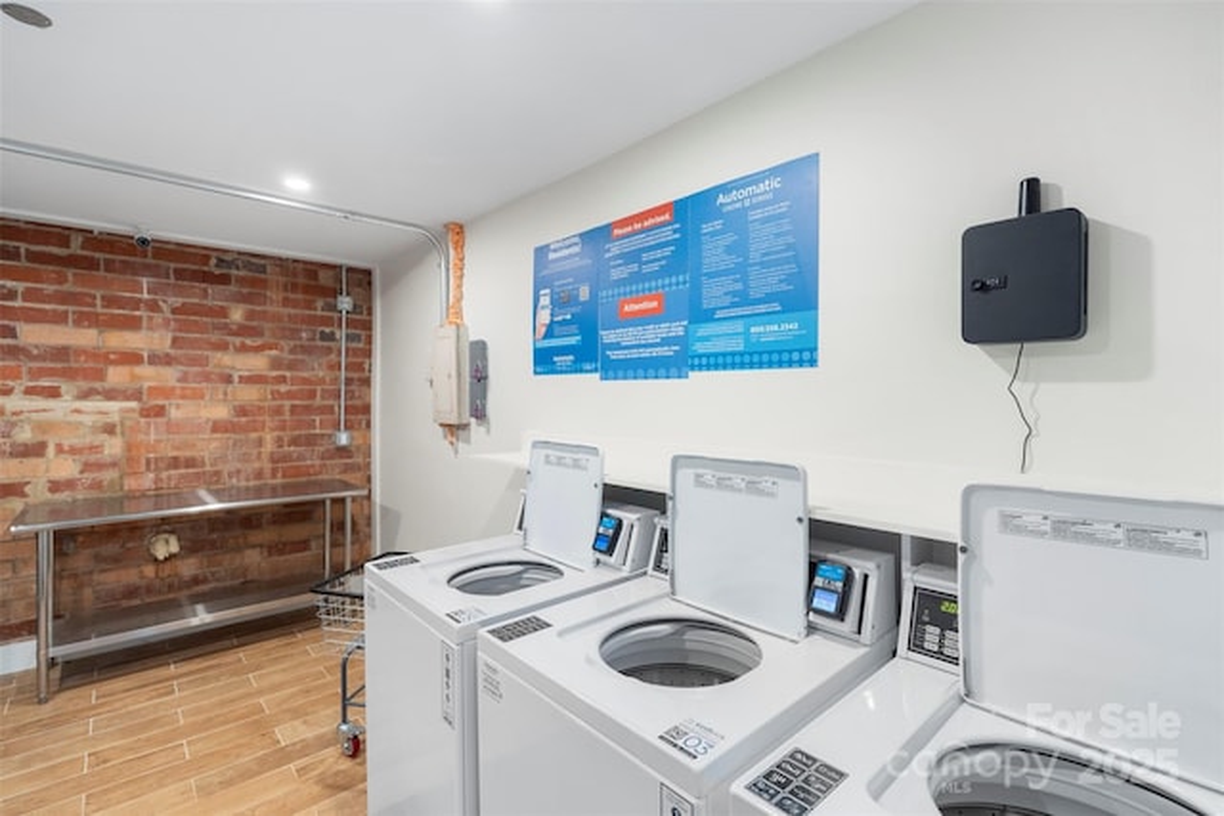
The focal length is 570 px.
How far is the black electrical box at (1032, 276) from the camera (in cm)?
110.1
